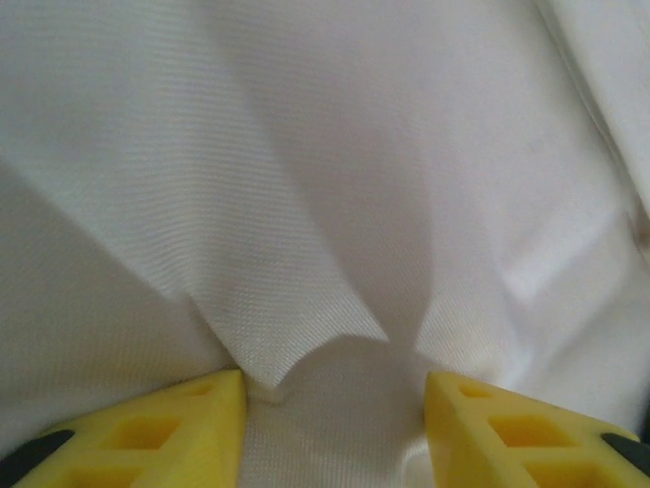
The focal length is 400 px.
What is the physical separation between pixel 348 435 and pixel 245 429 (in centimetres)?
2.3

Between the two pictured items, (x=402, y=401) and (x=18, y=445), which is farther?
(x=402, y=401)

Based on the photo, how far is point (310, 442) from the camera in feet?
0.28

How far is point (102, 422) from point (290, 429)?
0.04 m

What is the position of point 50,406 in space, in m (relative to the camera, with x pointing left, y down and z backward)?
(0.048, 0.028, -0.068)

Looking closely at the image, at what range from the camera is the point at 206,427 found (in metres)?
0.07

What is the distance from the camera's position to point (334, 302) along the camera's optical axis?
8.3 cm

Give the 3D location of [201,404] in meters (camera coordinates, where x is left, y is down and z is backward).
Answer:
(0.024, 0.029, -0.073)

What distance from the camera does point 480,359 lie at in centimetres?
10.1

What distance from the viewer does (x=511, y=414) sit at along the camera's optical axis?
7.1cm

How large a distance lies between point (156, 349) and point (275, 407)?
0.093 ft

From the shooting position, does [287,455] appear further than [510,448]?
Yes

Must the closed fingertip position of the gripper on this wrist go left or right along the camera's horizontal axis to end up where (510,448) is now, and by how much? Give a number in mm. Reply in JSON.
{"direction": "right", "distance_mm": 26}

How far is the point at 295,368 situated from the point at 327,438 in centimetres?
1.9

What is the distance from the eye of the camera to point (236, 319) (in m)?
0.08

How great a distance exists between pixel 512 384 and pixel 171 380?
0.293 feet

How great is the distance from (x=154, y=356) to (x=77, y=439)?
0.02m

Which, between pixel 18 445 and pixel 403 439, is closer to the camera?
pixel 18 445

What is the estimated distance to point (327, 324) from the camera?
0.273 feet

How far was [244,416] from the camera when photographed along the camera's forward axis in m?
0.09

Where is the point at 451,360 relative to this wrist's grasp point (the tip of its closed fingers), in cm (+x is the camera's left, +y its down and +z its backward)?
(-2.8, -0.7, -0.4)

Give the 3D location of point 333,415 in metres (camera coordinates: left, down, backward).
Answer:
(-0.001, 0.038, -0.088)

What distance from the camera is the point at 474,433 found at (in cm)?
6.5

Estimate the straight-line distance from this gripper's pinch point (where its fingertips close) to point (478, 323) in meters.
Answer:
0.04
